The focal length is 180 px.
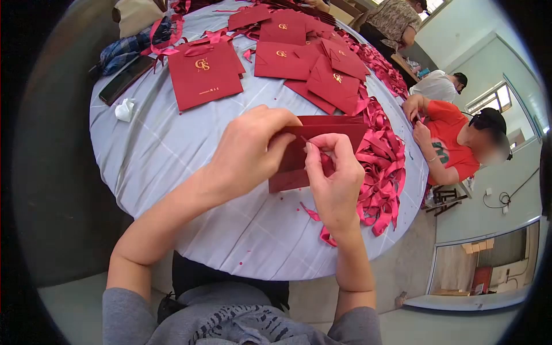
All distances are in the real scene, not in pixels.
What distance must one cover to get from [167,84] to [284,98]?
27.3cm

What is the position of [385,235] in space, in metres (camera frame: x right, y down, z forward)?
(0.249, 0.149, 0.366)

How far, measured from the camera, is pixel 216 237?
250 mm

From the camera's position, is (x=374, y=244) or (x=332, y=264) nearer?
(x=332, y=264)

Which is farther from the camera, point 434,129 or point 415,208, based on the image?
point 434,129

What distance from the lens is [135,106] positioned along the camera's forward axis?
246 millimetres

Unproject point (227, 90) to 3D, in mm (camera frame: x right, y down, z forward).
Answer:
(-116, -174, 322)

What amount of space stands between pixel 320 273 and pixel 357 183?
205 millimetres

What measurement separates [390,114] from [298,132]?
0.546 meters

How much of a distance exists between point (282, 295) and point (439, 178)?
810 mm

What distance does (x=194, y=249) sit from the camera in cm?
23.4

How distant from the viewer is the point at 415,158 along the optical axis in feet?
1.769

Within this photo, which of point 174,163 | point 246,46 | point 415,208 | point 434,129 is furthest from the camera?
point 434,129

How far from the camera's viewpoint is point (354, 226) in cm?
20.8

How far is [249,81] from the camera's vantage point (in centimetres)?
35.9

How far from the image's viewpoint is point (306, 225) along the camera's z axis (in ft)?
1.013

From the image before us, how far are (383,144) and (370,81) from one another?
0.375m

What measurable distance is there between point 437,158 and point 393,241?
1.549ft

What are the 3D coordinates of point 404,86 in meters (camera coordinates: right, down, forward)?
(0.625, -0.455, 0.673)

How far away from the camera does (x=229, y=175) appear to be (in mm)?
163

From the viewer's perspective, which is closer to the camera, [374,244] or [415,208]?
[374,244]

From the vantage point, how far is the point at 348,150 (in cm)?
18.3

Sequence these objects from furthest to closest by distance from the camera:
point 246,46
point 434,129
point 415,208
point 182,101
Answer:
point 434,129, point 415,208, point 246,46, point 182,101
